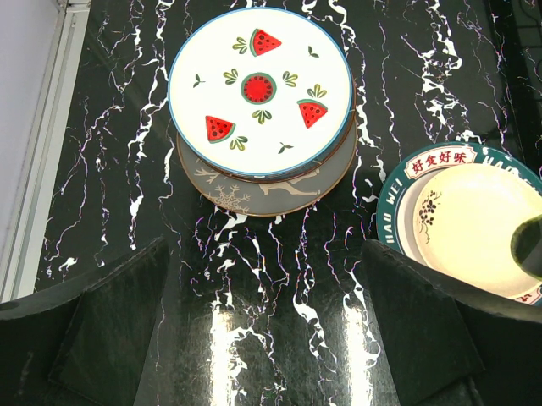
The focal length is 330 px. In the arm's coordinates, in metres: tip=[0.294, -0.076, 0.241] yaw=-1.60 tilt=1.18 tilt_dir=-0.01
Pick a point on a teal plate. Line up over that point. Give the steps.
Teal plate: pixel (405, 182)
Where the gripper would land: (278, 287)
Gap right in the image ≈ 0.147 m
Gap up in the image ≈ 0.118 m
Image right, in the arm's axes = (cos(yaw), sin(yaw)) = (cos(-1.60), sin(-1.60)) = (-0.029, -1.000)
Image up, in the arm's axes = (-sin(yaw), cos(yaw)) = (1.000, -0.029)
Move = gap right * image right + gap up * image up = 0.147 * (-0.029, -1.000) + 0.118 * (1.000, -0.029) = (0.114, -0.150) m
New position = tip + move = (0.294, -0.076) + (0.114, -0.150) = (0.408, -0.226) m
Length of the move = sqrt(0.114^2 + (-0.150)^2) = 0.188 m
Lined up to begin with (within 0.02 m)? 0.188 >= 0.02, so no
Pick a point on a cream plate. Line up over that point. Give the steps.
Cream plate: pixel (260, 92)
Where the gripper would land: (278, 287)
Gap right in the image ≈ -0.021 m
Gap up in the image ≈ 0.214 m
Image right, in the arm's axes = (cos(yaw), sin(yaw)) = (cos(-1.60), sin(-1.60)) = (-0.029, -1.000)
Image up, in the arm's axes = (-sin(yaw), cos(yaw)) = (1.000, -0.029)
Move = gap right * image right + gap up * image up = -0.021 * (-0.029, -1.000) + 0.214 * (1.000, -0.029) = (0.215, 0.015) m
New position = tip + move = (0.294, -0.076) + (0.215, 0.015) = (0.509, -0.061) m
Length of the move = sqrt(0.215^2 + 0.015^2) = 0.216 m
Lined up to begin with (within 0.02 m)? 0.216 >= 0.02, so no
